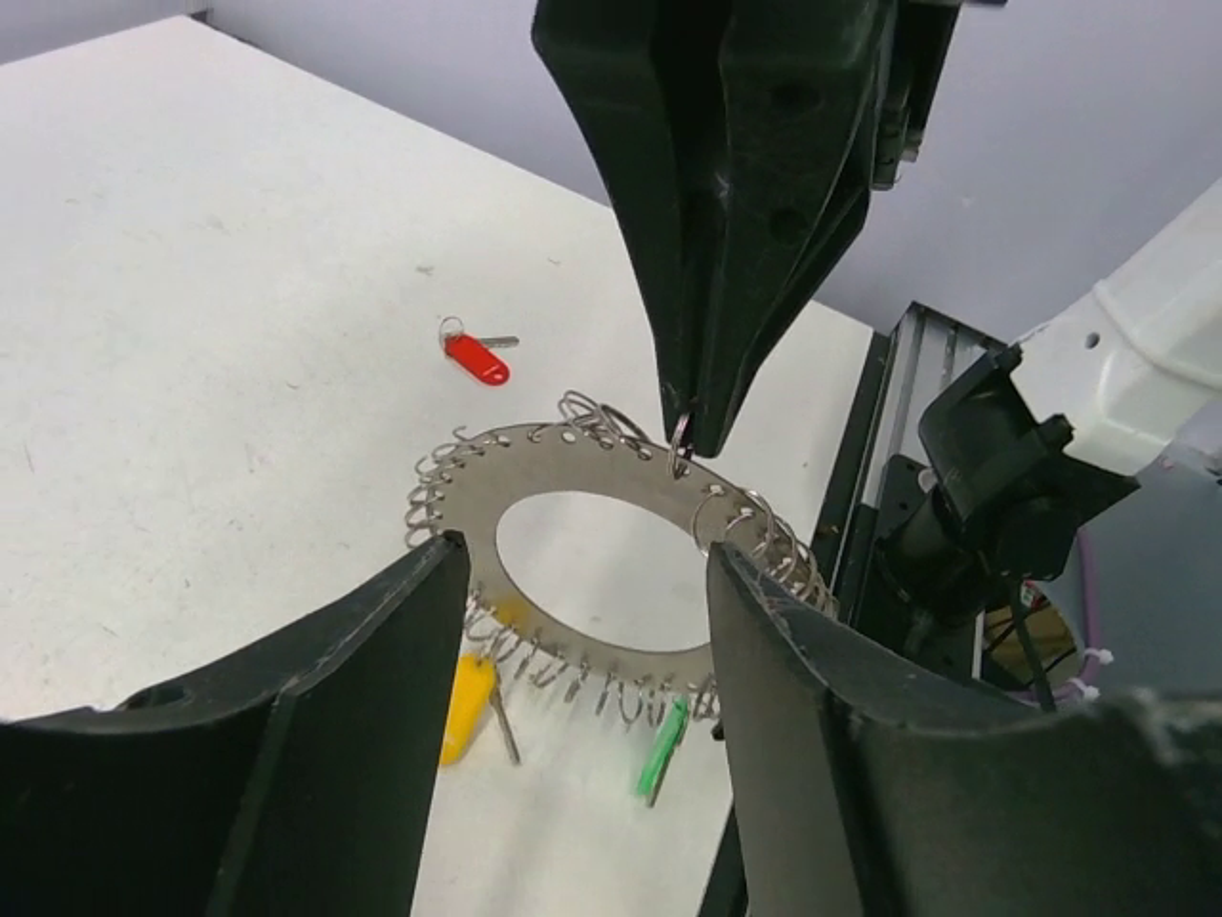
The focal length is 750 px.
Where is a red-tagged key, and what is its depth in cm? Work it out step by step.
Location: (464, 348)
Endpoints: (448, 336), (505, 382)
Size in pixels = sqrt((505 - 448)^2 + (382 - 336)^2) = 73 px
Actual size ≈ 4.9 cm
Depth = focal length * actual size / size in pixels = 750 * 4.9 / 73 = 50.3 cm
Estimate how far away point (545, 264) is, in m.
0.571
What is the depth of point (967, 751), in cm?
4.2
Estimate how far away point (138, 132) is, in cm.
55.8
